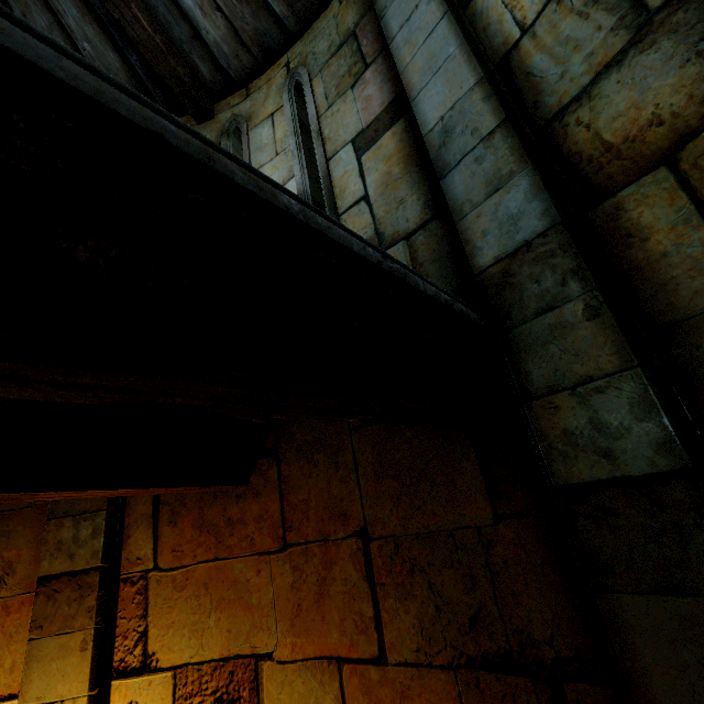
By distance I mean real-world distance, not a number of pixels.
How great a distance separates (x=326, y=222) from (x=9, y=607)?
144 inches

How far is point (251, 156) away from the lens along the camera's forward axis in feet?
13.0

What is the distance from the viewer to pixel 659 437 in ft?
4.13

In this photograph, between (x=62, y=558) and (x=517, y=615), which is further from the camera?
(x=62, y=558)

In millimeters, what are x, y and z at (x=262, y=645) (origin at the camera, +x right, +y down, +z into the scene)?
(-576, 1882, 2260)

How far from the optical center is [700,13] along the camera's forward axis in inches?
53.7

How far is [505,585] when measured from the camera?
5.48ft

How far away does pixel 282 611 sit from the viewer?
2.29 m

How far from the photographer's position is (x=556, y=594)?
5.02 feet

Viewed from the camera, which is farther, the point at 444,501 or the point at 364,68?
the point at 364,68

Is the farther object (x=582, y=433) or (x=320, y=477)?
(x=320, y=477)

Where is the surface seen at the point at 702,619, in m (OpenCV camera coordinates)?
(1.12, 0.85, 1.12)

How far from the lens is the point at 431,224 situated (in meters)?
2.36

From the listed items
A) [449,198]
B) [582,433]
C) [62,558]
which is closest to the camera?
[582,433]

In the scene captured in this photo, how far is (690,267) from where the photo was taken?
1.34 meters

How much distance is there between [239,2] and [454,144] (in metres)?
3.41

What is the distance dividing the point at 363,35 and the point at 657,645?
15.1 ft

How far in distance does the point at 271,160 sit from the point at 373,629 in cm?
416

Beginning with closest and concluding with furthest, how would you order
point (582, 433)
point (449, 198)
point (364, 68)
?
point (582, 433) → point (449, 198) → point (364, 68)

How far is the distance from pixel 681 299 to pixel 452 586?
1664 mm

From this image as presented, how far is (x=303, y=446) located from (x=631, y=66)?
8.91 feet

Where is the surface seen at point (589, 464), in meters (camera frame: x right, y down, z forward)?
(0.95, 0.45, 1.41)

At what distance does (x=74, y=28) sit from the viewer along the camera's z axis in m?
3.69
